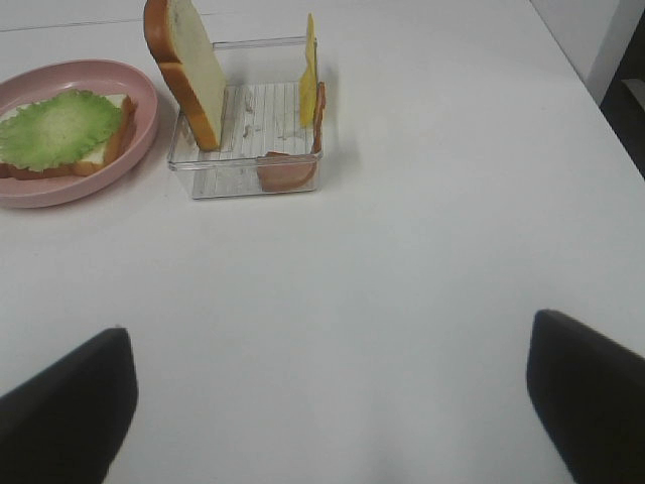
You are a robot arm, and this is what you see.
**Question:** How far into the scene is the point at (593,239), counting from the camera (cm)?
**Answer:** ~40.5cm

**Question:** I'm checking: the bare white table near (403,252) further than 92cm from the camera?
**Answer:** no

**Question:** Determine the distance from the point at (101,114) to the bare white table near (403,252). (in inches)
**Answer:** ~12.9in

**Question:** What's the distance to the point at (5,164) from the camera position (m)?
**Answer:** ~0.471m

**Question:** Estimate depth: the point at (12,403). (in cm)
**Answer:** ~8.5cm

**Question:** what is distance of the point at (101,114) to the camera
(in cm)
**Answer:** ~50.4cm

